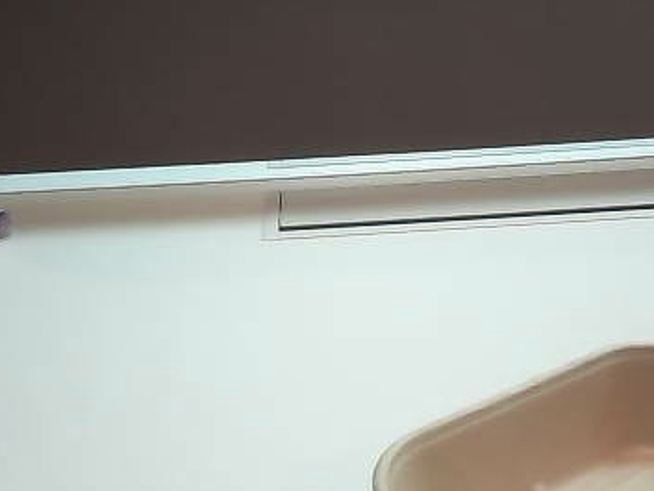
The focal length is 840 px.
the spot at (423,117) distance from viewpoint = 77.6 centimetres
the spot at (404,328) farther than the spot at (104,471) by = 11.4 centimetres
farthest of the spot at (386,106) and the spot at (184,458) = the spot at (386,106)
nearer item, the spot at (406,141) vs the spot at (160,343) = the spot at (160,343)
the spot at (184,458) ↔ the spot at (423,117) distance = 45.3 centimetres
